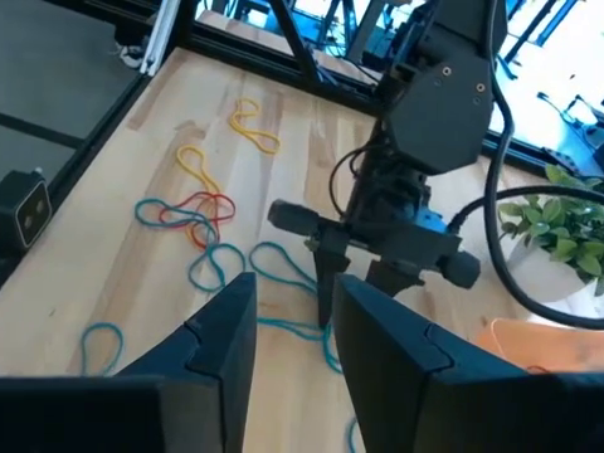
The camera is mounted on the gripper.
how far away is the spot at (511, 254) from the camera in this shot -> The estimated depth of the spot at (511, 254) from the camera is 533 mm.
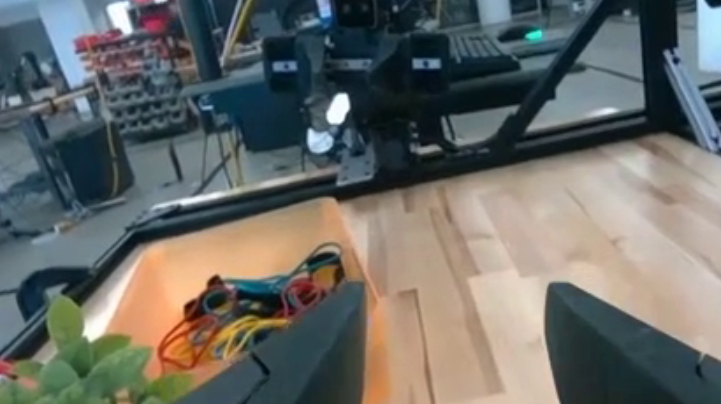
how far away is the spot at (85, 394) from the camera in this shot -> The estimated depth of the spot at (85, 394) from the camera is 206 mm.
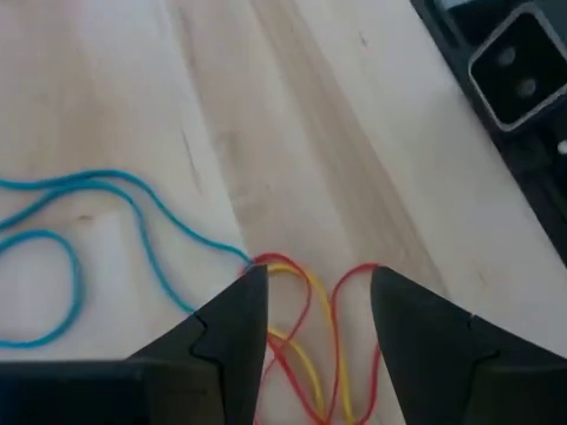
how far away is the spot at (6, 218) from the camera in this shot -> The estimated depth of the spot at (6, 218) from the camera is 150 mm.
